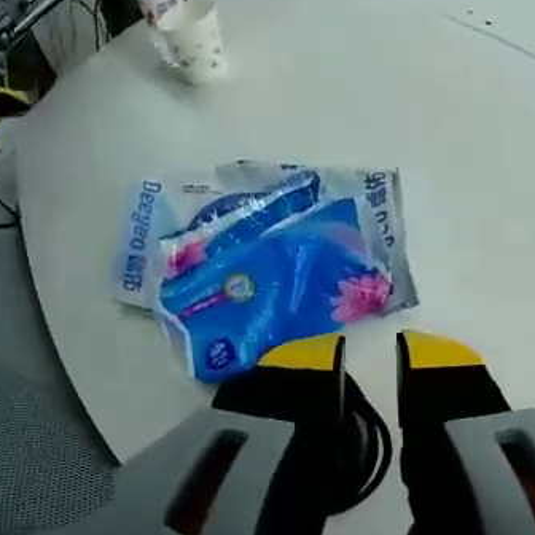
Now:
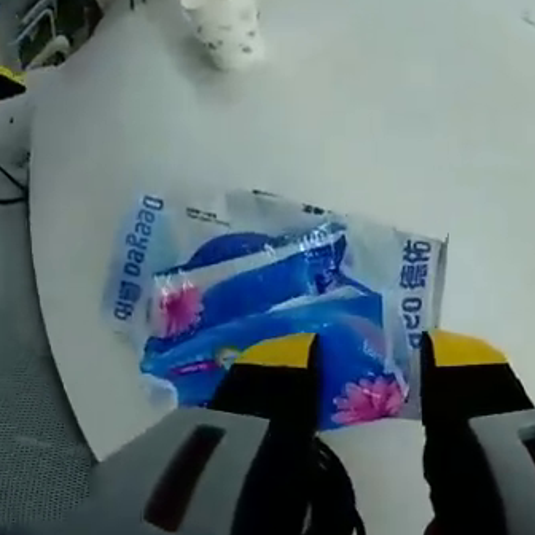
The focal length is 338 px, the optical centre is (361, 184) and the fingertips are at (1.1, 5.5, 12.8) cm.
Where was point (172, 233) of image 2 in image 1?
[171, 207]
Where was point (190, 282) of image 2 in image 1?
[193, 239]
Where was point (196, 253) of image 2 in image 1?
[196, 217]
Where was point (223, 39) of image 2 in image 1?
[196, 55]
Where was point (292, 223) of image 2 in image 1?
[273, 180]
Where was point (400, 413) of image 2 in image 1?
[388, 303]
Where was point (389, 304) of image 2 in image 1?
[360, 206]
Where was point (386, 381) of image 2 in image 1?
[371, 276]
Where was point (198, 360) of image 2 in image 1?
[208, 294]
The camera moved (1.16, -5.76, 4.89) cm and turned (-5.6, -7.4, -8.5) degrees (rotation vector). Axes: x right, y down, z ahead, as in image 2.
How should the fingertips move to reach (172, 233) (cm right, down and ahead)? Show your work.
Match in image 1: (171, 207)
Lens distortion: too large to triangulate
Depth by eye: about 19.8 cm
Right of the camera: about -12.5 cm
Down from the camera: about 3.3 cm
Offset = (right, down, depth) - fingertips = (-12.5, 3.3, 19.8) - (1.1, 5.5, 12.8) = (-13.6, -2.2, 7.0) cm
Is that point where the fingertips would close? no
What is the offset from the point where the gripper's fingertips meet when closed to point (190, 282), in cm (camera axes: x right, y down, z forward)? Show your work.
Match in image 1: (193, 239)
Lens distortion: too large to triangulate
Depth by eye: about 17.5 cm
Right of the camera: about -10.1 cm
Down from the camera: about 5.8 cm
Offset = (right, down, depth) - fingertips = (-10.1, 5.8, 17.5) - (1.1, 5.5, 12.8) = (-11.2, 0.3, 4.7) cm
Is that point where the fingertips would close? no
